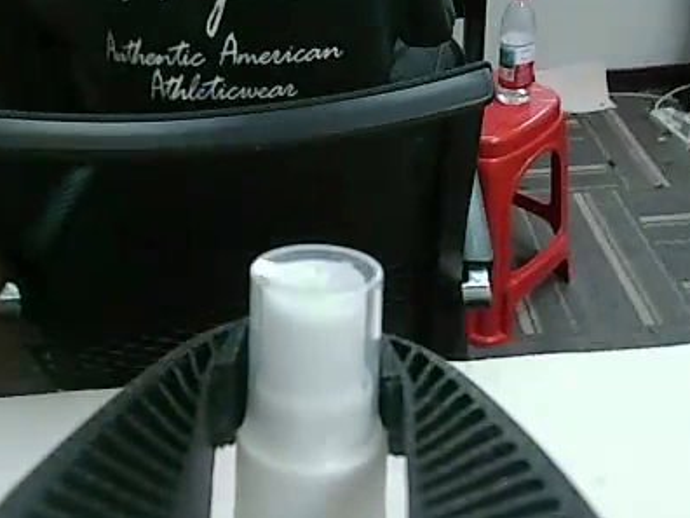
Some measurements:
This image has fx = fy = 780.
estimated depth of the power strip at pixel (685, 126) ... 2.17m
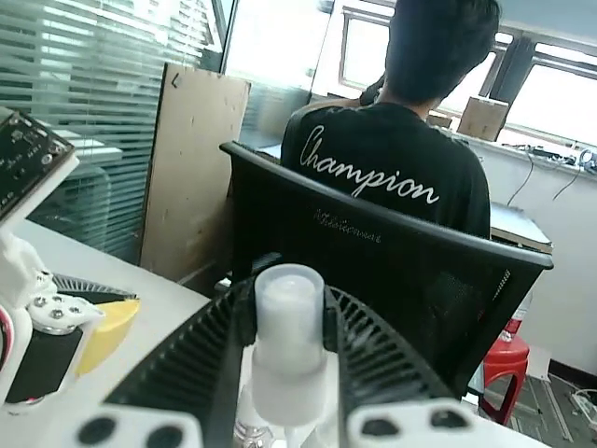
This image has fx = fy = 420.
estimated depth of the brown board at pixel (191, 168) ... 1.59m
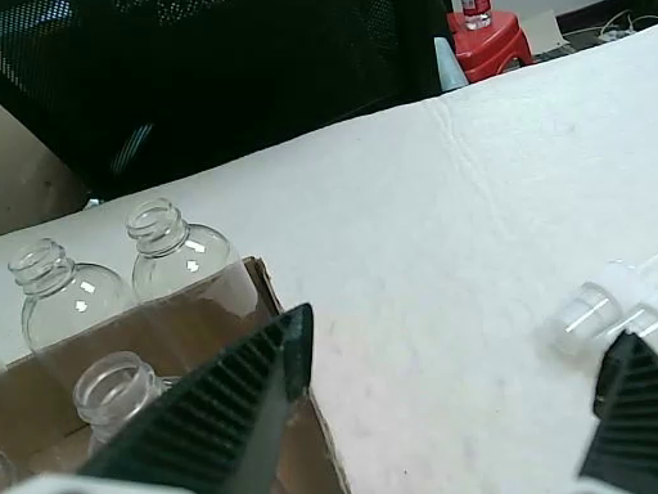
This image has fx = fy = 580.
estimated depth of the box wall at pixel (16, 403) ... 0.28m
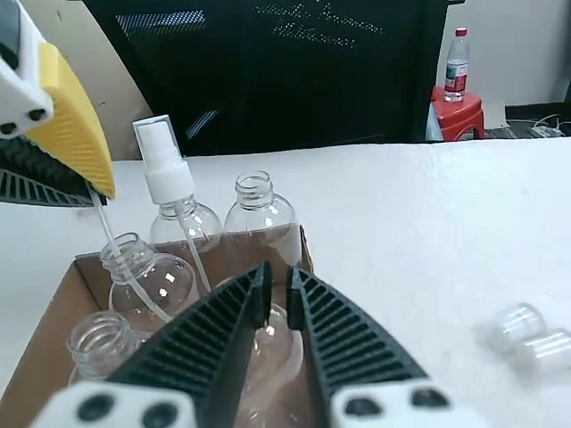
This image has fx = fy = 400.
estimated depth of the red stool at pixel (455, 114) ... 1.51m
